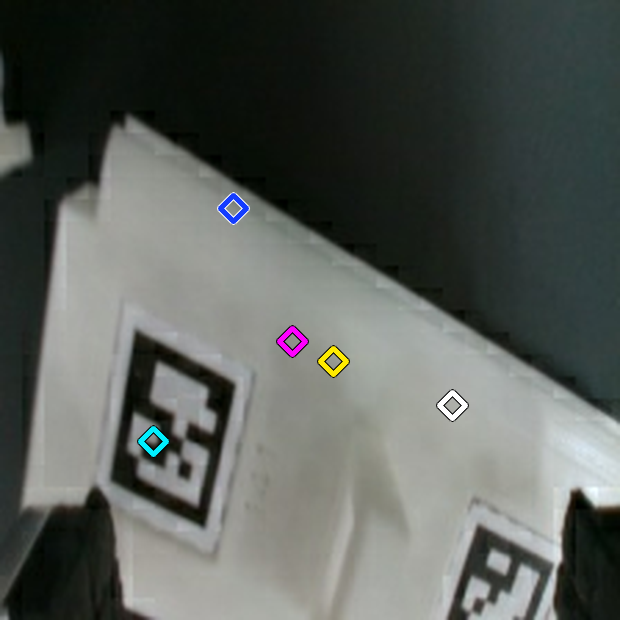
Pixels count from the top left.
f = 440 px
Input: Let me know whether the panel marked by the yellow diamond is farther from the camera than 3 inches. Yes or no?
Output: yes
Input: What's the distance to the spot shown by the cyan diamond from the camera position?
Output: 3.6 inches
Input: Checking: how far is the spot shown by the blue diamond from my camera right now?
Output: 3.4 inches
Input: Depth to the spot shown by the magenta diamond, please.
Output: 3.5 inches
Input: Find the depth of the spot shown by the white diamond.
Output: 3.7 inches
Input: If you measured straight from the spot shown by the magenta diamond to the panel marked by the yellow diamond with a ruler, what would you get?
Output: 0.4 inches
